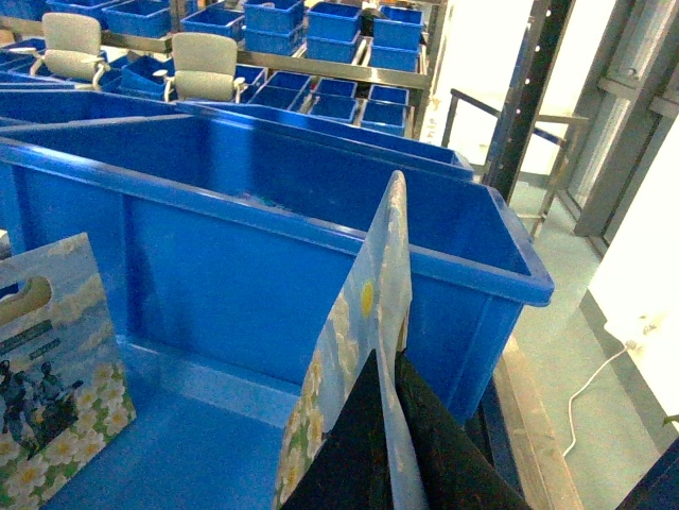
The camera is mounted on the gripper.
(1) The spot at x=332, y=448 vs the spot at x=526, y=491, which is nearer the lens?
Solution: The spot at x=332, y=448
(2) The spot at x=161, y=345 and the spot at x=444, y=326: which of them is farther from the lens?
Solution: The spot at x=161, y=345
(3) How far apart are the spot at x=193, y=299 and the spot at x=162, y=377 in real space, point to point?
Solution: 81 millimeters
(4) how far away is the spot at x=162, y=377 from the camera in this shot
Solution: 375 millimeters
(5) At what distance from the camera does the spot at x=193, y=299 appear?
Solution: 356 millimeters
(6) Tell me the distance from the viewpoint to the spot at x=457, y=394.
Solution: 338 millimeters
